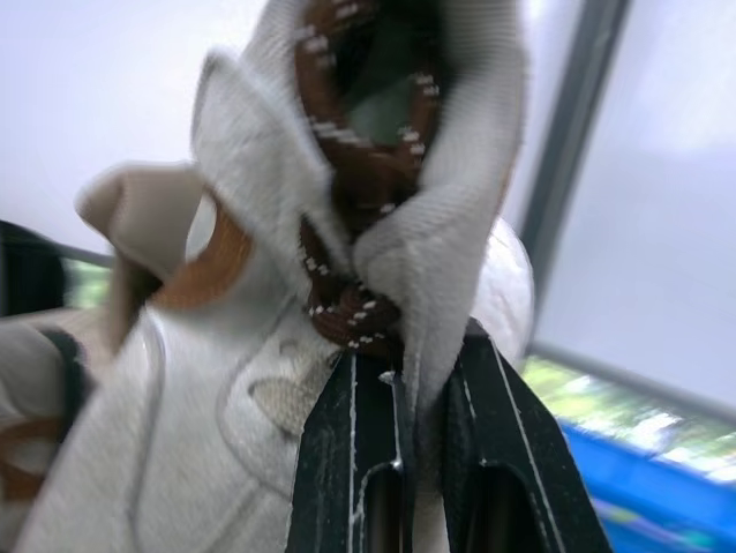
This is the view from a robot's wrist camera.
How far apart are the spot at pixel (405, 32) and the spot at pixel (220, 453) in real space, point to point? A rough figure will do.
My estimate is 3 inches.
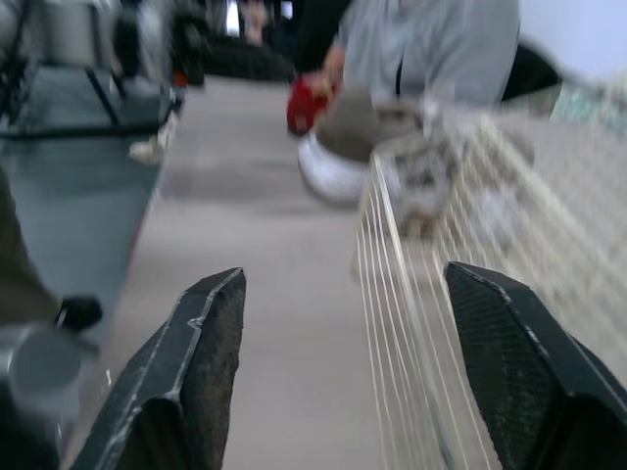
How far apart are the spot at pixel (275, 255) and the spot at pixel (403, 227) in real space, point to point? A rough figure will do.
My estimate is 4 inches.
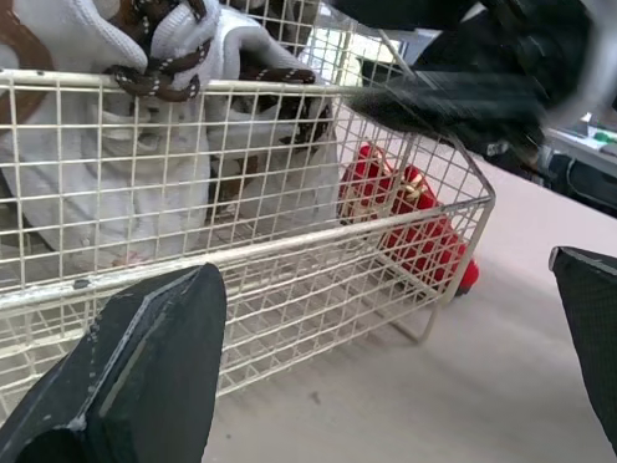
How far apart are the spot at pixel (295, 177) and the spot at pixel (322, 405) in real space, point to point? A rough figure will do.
My estimate is 6 inches.
